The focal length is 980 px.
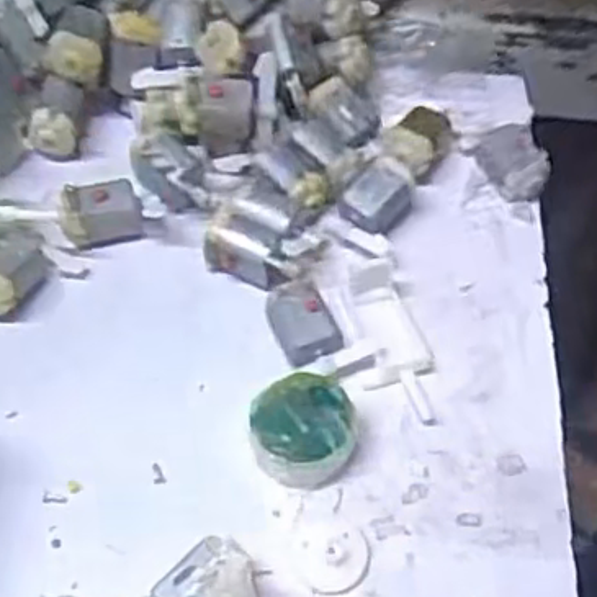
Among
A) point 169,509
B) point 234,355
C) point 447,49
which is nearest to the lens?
point 169,509

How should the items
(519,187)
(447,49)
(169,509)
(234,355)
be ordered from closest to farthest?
1. (169,509)
2. (234,355)
3. (519,187)
4. (447,49)

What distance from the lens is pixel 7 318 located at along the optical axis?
13.07 inches

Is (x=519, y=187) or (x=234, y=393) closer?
(x=234, y=393)

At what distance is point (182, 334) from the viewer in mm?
332

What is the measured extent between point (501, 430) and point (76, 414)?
0.453ft

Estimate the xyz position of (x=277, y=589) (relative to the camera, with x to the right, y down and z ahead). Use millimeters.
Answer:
(-6, 86, 282)

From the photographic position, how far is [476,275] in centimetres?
35.6

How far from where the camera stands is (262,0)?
40.3 centimetres

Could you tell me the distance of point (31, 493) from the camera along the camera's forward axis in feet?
0.973

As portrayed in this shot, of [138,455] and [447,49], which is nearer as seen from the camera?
[138,455]

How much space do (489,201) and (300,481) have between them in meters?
0.140

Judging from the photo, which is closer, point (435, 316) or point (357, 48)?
point (435, 316)

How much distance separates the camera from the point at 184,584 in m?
0.264

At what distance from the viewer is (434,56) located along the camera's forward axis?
418 millimetres

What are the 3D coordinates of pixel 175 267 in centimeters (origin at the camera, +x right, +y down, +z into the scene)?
(-4.4, -1.1, 35.4)

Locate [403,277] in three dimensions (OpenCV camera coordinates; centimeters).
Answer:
(3.7, -0.7, 35.4)

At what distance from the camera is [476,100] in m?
0.407

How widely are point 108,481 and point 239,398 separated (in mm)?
50

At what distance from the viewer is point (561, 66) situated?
43.2 cm

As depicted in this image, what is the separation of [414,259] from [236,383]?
0.275 ft

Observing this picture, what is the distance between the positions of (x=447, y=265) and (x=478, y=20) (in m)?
0.119

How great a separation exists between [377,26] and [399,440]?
0.608 ft
